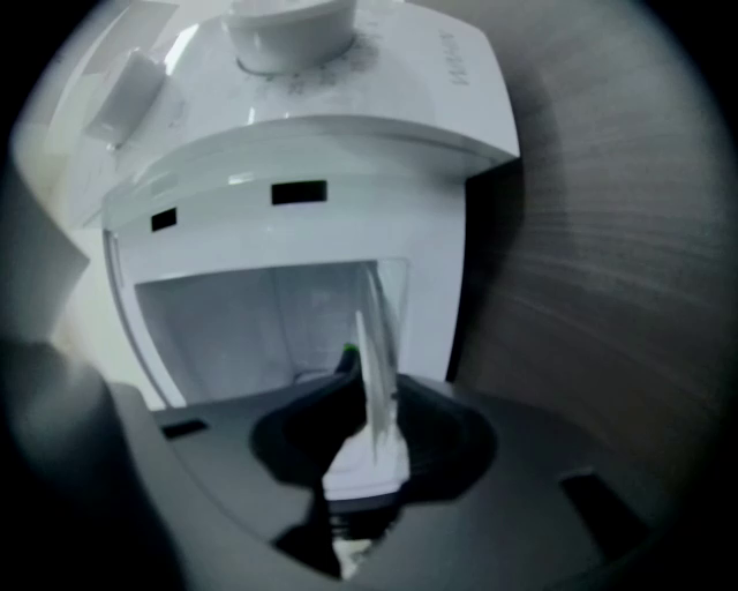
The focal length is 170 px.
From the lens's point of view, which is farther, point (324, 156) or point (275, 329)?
point (275, 329)

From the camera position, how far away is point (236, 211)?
0.07m

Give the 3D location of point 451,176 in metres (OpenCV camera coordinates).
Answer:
(0.039, -0.058, 0.072)

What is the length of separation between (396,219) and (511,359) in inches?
3.69

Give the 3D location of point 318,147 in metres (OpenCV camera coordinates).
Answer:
(-0.024, -0.065, 0.062)

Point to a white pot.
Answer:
[288,22]

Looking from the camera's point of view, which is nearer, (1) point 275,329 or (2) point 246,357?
(2) point 246,357

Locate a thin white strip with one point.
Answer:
(373,323)

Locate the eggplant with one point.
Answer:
(346, 354)

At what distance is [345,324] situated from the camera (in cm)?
38.1

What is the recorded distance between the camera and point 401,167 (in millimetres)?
65

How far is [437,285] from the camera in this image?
0.09 meters

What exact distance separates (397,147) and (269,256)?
7.2cm

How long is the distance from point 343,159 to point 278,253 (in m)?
0.06

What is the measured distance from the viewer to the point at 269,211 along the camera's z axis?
7.5cm

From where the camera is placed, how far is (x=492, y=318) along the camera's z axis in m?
0.09

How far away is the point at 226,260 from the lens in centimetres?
7.0

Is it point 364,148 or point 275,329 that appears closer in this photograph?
point 364,148

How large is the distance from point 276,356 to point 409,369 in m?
0.32

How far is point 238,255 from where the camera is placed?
6.8cm

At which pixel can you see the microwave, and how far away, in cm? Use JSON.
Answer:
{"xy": [346, 139], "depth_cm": 5.0}
